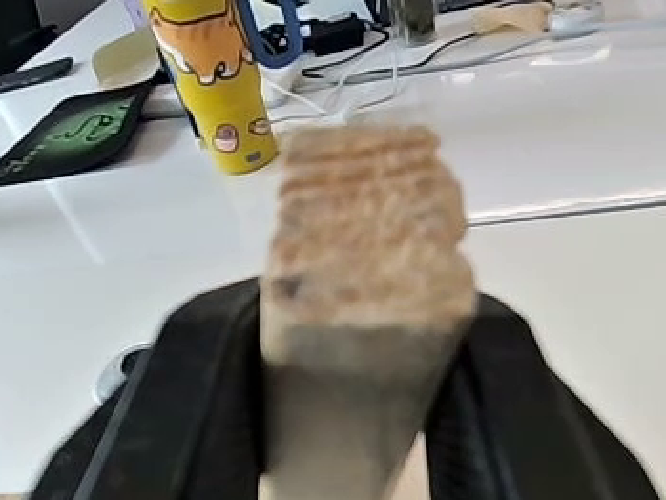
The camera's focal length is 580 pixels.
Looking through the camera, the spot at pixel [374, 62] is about 0.76 m away.
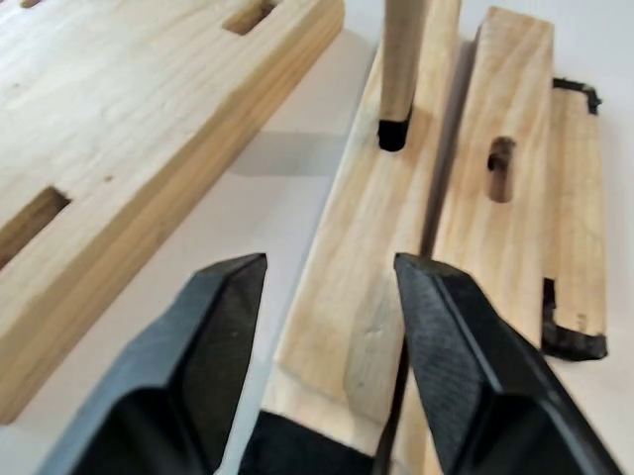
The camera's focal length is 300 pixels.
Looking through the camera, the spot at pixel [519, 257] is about 0.11 m away.
